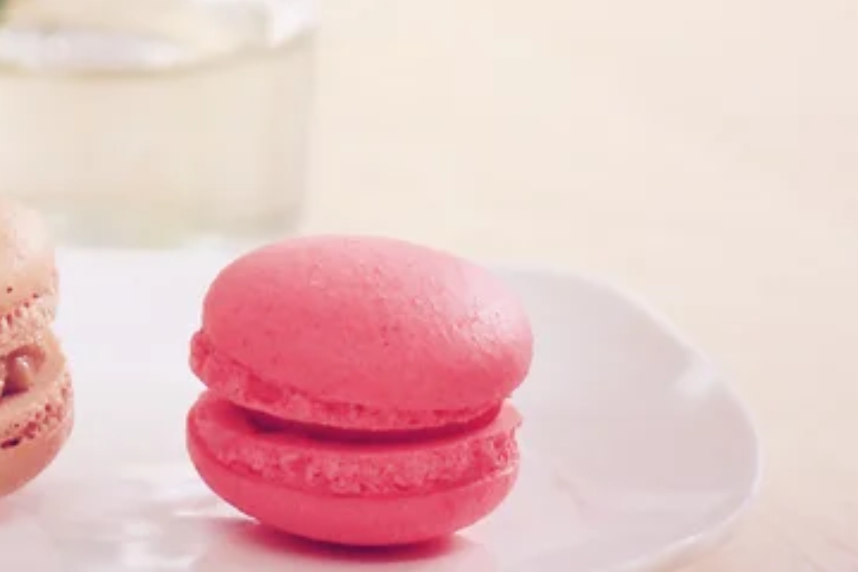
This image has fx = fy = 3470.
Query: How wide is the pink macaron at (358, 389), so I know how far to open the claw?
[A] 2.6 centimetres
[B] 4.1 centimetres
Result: [B] 4.1 centimetres
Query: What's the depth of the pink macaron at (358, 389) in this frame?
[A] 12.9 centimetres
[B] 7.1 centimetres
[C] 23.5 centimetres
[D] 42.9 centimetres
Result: [D] 42.9 centimetres
